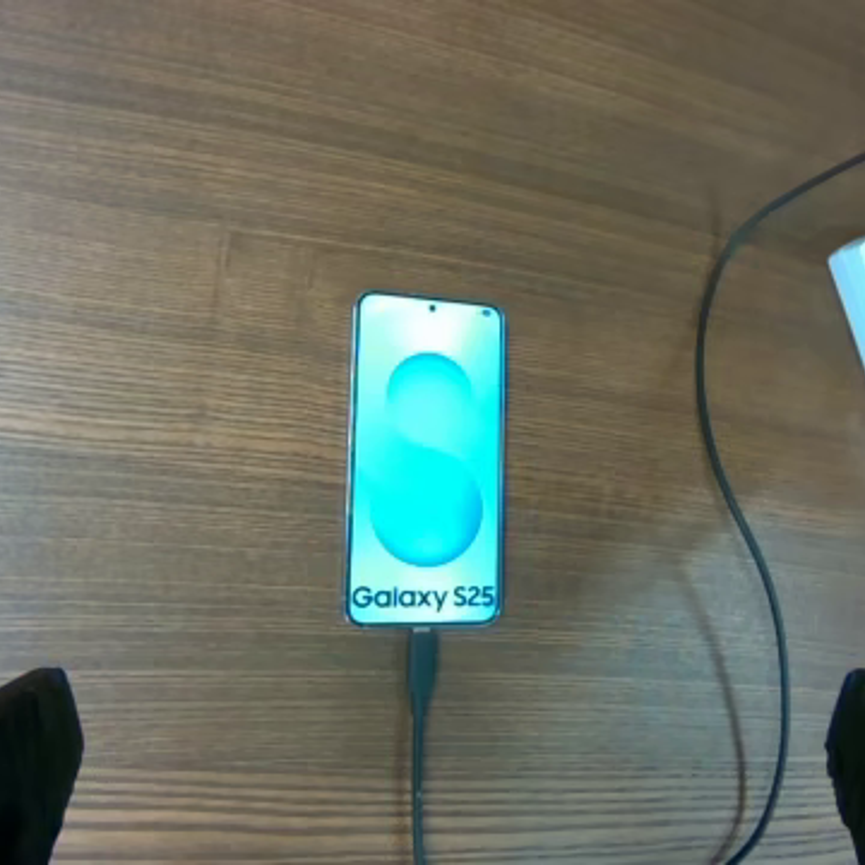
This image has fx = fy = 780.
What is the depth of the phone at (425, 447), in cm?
34.7
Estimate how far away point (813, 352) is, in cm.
43.7
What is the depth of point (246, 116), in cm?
34.5
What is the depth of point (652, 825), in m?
0.37
